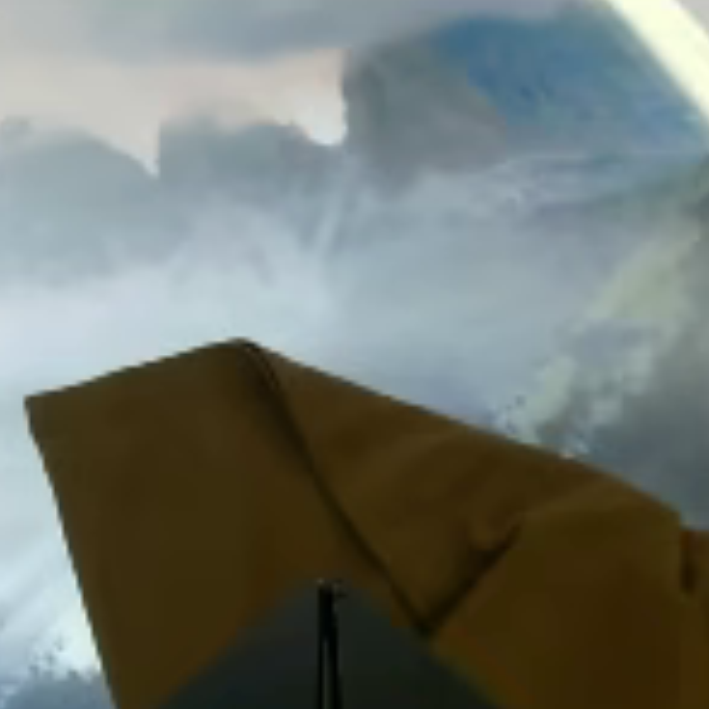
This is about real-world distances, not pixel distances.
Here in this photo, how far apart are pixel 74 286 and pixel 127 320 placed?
35 millimetres

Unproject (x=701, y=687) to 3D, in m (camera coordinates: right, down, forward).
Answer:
(0.137, 0.131, 0.460)

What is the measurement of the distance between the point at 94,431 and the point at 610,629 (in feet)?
0.792

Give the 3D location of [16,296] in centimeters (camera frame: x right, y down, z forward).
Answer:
(-17.3, -3.0, 58.7)

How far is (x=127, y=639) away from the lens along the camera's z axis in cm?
47.8

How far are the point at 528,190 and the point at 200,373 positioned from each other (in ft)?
0.676

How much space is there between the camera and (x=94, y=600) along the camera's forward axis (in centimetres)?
48.7

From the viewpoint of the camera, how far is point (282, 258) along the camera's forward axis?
601 millimetres

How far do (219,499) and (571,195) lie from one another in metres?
0.254

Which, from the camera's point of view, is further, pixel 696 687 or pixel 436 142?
pixel 436 142

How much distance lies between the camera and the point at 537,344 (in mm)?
577

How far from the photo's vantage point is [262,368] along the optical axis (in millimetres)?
537

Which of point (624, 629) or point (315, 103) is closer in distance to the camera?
point (624, 629)

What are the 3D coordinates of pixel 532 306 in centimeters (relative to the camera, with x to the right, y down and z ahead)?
(8.9, -2.4, 58.8)

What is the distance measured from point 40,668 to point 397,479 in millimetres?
178

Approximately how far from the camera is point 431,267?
23.60 inches

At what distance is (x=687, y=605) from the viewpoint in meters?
0.476

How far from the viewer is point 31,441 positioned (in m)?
0.547

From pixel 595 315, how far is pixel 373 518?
16.5 centimetres

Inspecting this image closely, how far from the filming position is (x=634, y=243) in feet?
1.991
